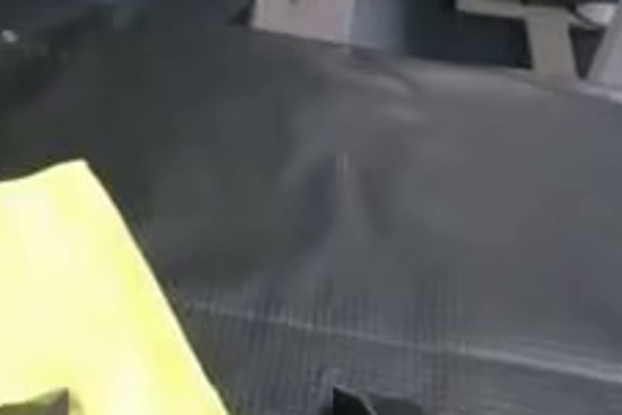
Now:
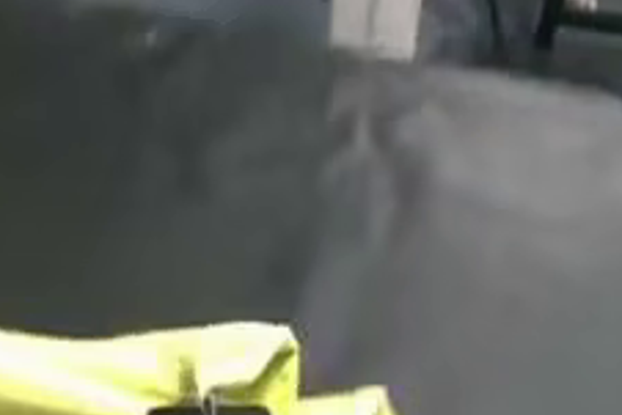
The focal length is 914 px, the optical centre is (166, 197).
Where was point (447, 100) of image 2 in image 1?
[468, 130]
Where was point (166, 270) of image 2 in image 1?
out of view
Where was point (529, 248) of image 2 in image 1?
out of view
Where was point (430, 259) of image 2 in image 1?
out of view
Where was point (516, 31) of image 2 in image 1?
out of view
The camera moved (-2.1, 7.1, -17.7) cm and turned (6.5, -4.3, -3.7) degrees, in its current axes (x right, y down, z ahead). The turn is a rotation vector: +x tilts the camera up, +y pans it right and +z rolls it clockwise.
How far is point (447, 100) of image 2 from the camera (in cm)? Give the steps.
In image 1: (468, 130)
Lens distortion: small
Corrected for the turn = (468, 130) rotated by (-6.5, 4.3, 3.7) degrees = (546, 256)
Disparity in y = 256 - 100 = 156 px
Pixels from centre = 256 - 197 = 59 px
Depth = (focal length · move down - pixels from centre · move ahead) / disparity = (914 · 7.1 - 59 · (-17.7)) / 156 = (6489.4 - (-1044.3)) / 156 = 7533.7 / 156 = 48.3 cm
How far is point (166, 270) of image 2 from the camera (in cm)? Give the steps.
In image 1: out of view, so can't triangulate
Depth ≈ 37.9 cm
